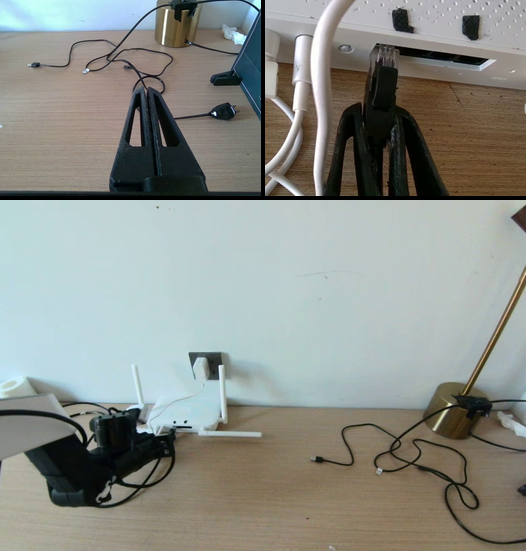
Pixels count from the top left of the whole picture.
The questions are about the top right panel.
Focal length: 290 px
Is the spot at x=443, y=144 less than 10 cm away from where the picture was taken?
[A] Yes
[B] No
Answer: [B]
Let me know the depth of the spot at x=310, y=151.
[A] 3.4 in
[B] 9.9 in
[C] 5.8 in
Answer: [C]
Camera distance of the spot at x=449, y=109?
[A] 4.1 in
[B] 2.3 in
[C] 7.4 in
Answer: [C]
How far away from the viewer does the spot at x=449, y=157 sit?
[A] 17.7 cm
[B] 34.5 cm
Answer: [A]
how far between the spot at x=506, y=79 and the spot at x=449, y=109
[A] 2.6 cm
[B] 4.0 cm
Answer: [B]
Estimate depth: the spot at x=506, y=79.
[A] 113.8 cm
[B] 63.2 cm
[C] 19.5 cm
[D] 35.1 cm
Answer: [C]
